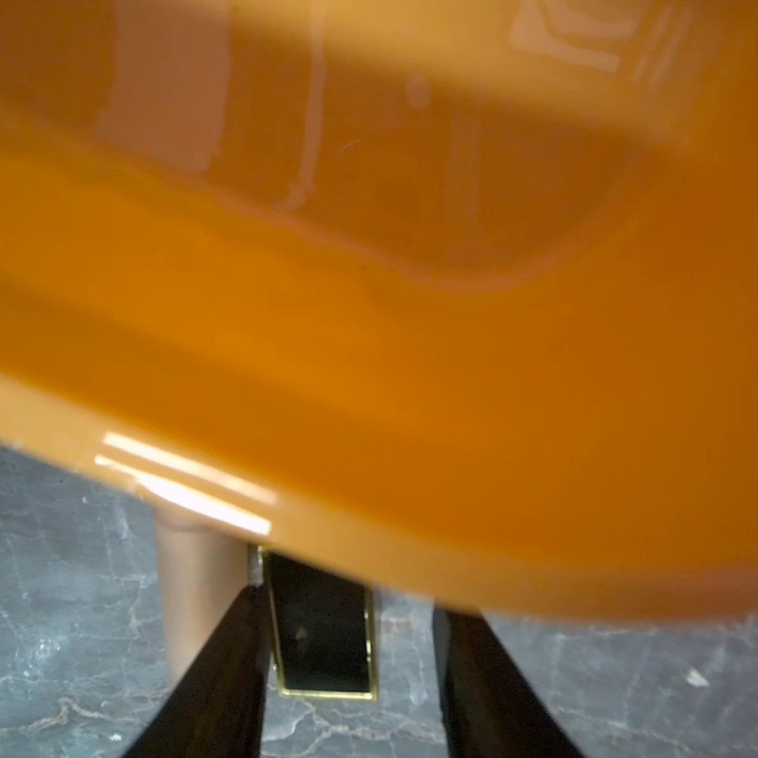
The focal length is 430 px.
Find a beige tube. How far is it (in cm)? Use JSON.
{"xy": [201, 556], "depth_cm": 9.2}
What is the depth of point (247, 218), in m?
0.09
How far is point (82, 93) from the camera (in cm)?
8.4
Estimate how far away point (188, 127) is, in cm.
8.4
